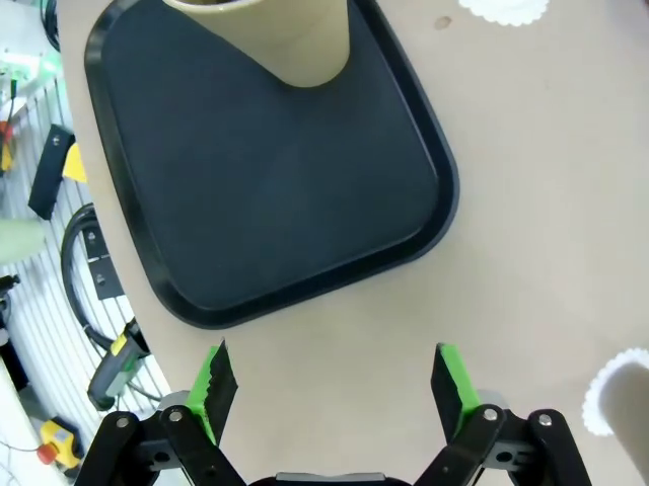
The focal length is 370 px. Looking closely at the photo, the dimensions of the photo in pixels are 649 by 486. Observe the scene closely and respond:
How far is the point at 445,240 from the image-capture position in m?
0.270

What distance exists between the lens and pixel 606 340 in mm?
260

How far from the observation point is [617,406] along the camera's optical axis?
0.860ft

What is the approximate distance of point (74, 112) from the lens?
294 millimetres

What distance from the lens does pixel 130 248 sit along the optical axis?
1.006 ft

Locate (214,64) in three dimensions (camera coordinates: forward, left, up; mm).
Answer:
(268, 96, 157)

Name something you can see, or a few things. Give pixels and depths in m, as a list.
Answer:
- tray [406, 91]: 0.251 m

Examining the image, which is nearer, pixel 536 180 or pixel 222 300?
pixel 536 180

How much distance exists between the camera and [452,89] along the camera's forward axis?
0.252 metres

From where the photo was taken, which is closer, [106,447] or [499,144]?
[106,447]

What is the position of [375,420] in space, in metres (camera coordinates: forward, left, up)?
(0.301, -0.040, -0.148)

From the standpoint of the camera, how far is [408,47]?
25.2cm

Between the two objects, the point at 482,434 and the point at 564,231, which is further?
the point at 564,231

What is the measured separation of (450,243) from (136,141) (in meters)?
0.281

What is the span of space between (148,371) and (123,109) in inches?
15.38

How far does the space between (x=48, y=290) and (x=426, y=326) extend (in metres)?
0.615

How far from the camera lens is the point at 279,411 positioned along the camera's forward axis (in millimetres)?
313

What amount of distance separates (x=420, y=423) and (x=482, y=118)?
0.260m
